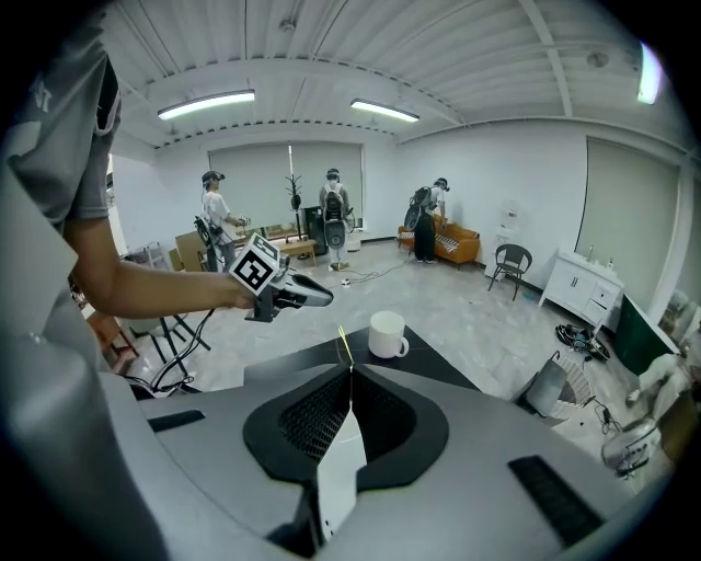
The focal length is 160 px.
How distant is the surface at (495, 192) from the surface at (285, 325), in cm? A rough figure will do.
373cm

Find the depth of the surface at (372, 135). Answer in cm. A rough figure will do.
328cm

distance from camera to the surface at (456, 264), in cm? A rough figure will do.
289cm

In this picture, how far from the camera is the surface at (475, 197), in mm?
2460mm

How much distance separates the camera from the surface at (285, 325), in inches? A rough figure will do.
62in

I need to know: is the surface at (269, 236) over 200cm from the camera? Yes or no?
yes

